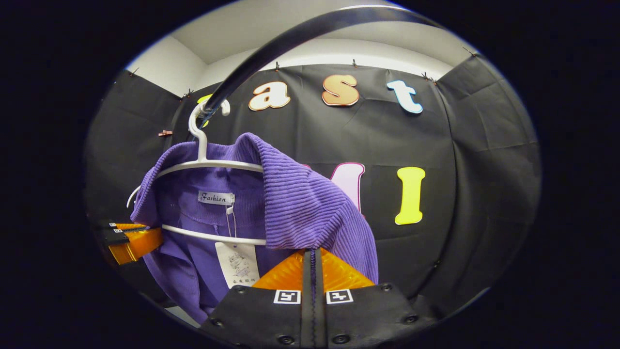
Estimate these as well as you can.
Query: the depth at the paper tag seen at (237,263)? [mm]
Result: 145 mm
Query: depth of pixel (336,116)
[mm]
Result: 678 mm
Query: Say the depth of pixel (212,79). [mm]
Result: 871 mm
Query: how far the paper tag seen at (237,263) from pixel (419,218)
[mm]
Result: 786 mm
